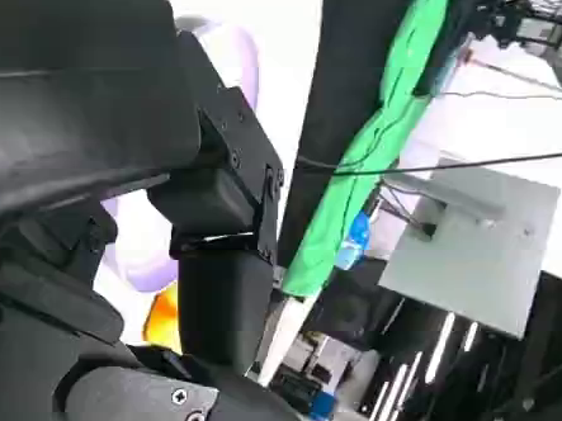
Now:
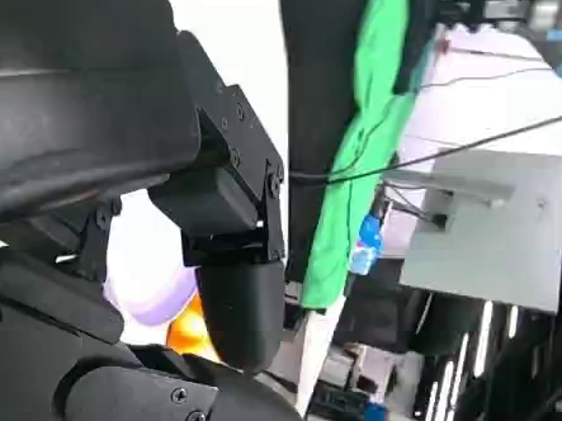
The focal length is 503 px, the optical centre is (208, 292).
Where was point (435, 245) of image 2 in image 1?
[420, 252]
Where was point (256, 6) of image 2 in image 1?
out of view
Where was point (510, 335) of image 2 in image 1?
[465, 349]
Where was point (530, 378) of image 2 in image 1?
[475, 392]
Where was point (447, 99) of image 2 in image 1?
[461, 110]
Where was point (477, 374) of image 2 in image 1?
[427, 380]
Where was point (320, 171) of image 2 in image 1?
[329, 161]
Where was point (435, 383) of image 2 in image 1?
[386, 383]
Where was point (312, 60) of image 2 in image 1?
[346, 45]
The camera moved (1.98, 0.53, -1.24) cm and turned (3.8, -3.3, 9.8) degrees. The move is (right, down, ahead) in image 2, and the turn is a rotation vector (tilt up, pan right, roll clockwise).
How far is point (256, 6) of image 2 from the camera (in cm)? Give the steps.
Match in image 1: out of view, so can't triangulate
Estimated depth ≈ 47.8 cm
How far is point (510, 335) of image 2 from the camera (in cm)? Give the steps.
Match in image 1: (465, 349)
Lens distortion: small
Corrected for the turn = (465, 349) rotated by (-3.8, 3.3, -9.8) degrees = (514, 336)
Disparity in x = 514 − 510 = 4 px, too small to triangulate
Estimated depth ≈ 447.6 cm
